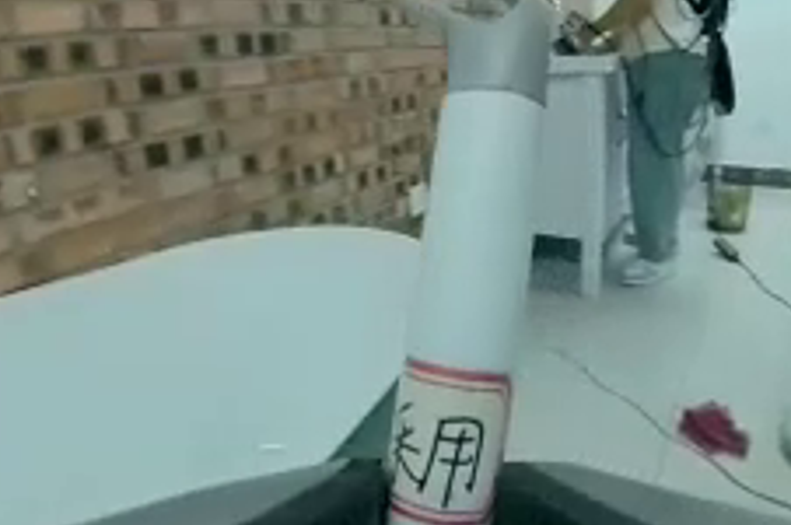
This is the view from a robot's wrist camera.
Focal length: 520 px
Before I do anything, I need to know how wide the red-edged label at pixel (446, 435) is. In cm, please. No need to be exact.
2 cm
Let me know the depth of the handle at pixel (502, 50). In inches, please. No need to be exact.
4 in
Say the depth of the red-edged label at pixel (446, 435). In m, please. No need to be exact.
0.10 m
